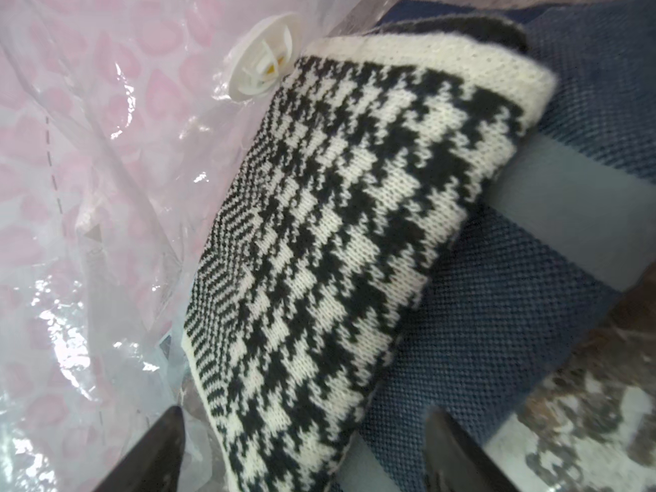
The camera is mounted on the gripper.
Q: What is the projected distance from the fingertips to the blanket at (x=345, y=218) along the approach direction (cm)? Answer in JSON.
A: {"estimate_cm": 6.3}
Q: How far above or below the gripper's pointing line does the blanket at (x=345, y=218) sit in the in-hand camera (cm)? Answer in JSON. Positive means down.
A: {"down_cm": -3.1}
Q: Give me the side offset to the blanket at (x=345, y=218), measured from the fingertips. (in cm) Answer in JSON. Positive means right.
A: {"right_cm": 1.7}
